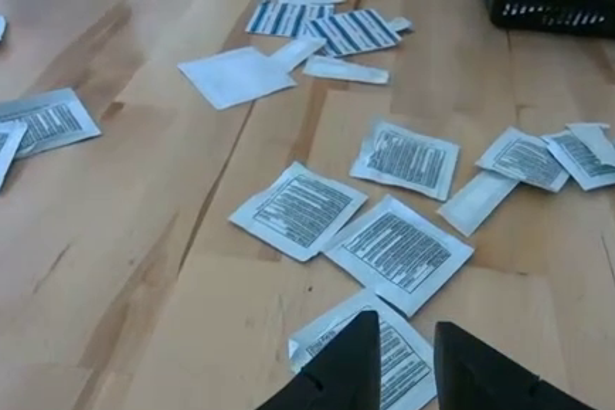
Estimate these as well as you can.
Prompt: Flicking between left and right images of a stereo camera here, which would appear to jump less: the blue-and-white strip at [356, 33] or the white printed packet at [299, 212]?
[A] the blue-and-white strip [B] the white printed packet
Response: A

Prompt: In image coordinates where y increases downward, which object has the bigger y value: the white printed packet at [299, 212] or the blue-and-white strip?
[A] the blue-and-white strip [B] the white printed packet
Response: B

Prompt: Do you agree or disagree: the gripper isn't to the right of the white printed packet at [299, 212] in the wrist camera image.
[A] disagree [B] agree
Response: A

